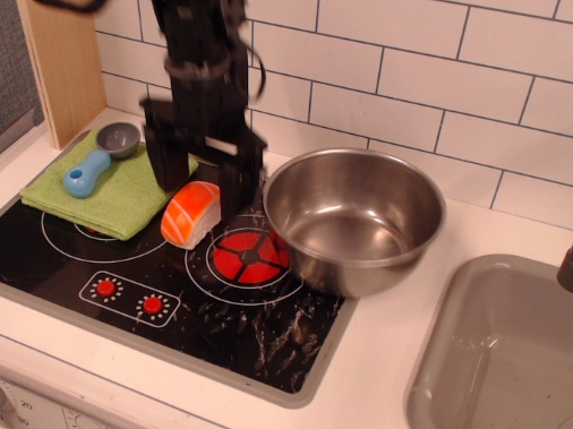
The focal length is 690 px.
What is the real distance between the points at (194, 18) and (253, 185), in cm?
12.2
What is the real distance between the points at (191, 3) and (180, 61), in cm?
3.4
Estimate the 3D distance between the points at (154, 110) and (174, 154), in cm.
4.1
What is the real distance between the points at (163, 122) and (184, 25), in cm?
8.8
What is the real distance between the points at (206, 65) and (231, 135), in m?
0.049
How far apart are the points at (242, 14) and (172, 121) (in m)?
0.081
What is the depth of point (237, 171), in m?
0.437
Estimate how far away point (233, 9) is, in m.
0.400
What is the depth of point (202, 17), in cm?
38.7
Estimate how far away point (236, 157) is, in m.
0.442
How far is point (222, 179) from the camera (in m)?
0.449
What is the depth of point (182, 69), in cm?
40.8
